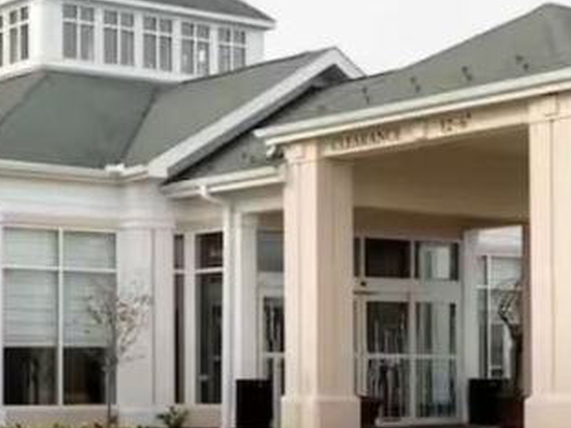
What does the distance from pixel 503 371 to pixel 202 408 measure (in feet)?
22.3

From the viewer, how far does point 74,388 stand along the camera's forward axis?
27.5m

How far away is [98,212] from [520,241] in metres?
8.91

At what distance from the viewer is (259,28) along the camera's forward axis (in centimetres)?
3566

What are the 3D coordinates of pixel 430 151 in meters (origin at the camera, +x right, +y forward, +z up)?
(2.19, 25.72, 0.95)

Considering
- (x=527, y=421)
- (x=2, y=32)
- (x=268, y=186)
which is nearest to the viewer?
(x=527, y=421)

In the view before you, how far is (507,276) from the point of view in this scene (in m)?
32.5

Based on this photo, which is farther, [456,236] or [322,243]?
[456,236]

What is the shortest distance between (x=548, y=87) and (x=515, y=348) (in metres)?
11.7

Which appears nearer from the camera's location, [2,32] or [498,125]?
[498,125]

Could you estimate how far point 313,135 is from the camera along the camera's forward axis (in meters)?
24.5

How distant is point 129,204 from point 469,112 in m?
7.77

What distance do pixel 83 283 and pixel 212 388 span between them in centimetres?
276

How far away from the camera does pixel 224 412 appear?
27018 millimetres

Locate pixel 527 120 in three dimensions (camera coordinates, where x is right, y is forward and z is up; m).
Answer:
(3.02, 21.28, 1.17)

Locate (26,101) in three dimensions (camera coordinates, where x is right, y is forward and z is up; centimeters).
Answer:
(-457, 2941, 198)

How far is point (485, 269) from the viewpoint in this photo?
31956 millimetres

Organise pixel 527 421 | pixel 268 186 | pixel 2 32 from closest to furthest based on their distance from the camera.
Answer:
pixel 527 421 < pixel 268 186 < pixel 2 32

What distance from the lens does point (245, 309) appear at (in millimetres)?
27043

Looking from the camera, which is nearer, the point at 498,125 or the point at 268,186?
the point at 498,125

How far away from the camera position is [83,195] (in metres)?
27.6

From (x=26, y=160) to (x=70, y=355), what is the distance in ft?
10.8

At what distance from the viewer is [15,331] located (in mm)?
26764
